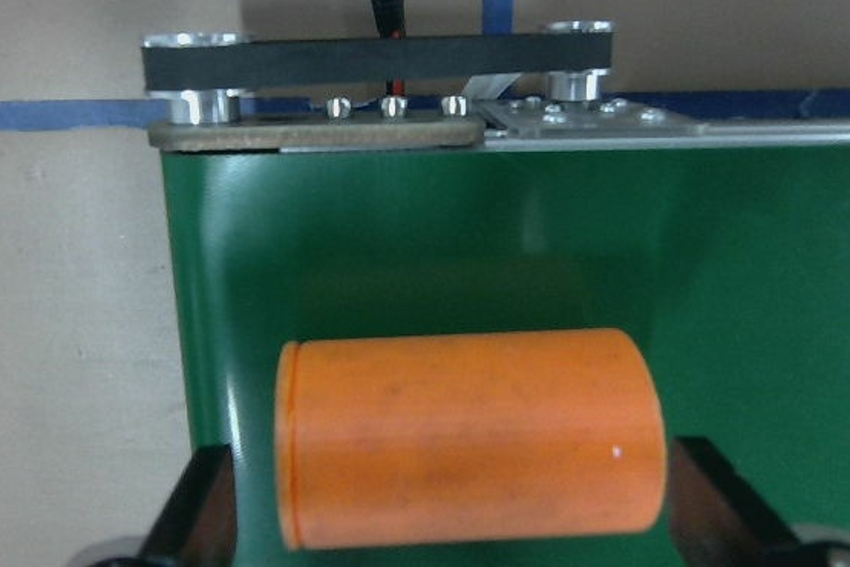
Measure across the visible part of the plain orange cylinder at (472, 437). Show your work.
True size ~ 8.4 cm
Edge pixels: (275, 446), (662, 429)
Size in the image = sqrt((662 - 275)**2 + (446 - 429)**2) = 387 px
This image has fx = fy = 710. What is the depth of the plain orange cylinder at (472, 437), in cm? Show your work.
Distance = focal length * true size / size in the image = 710 * 8.4 / 387 = 15.4 cm
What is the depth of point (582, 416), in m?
0.156
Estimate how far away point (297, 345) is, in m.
0.173
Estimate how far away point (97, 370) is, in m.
0.260
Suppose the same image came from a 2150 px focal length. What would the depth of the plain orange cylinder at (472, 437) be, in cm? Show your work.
Distance = focal length * true size / size in the image = 2150 * 8.4 / 387 = 46.7 cm
